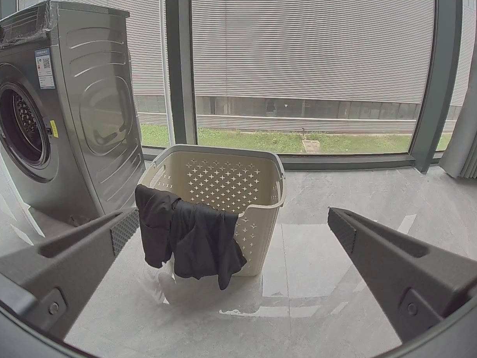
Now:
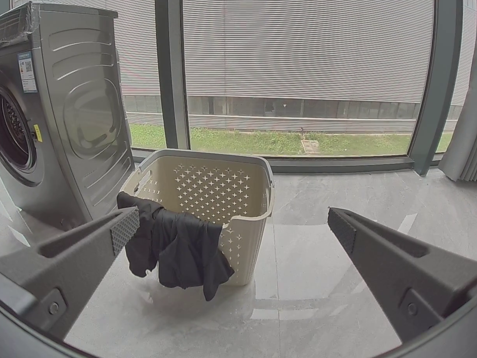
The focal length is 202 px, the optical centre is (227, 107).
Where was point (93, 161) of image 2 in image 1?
[105, 158]
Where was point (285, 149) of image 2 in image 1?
[287, 149]
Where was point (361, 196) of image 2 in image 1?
[363, 192]
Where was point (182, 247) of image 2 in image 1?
[200, 236]
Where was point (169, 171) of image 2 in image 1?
[182, 166]
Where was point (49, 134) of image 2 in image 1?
[65, 130]
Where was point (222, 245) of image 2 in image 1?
[237, 235]
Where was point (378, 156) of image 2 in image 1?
[379, 153]
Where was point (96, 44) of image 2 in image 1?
[108, 43]
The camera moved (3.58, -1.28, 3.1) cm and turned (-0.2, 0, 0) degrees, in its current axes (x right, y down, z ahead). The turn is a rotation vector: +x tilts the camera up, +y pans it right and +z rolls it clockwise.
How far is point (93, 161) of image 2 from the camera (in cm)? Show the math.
Match in image 1: (105, 158)
Lens distortion: too large to triangulate
Estimated depth ~ 62.6 cm
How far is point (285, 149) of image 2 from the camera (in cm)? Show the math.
Match in image 1: (287, 149)
Lens distortion: small
Corrected for the turn = (287, 149) rotated by (0.2, 0, 0) degrees = (287, 148)
Disparity in x = 287 - 285 = 2 px, too small to triangulate
Estimated depth ~ 110.7 cm
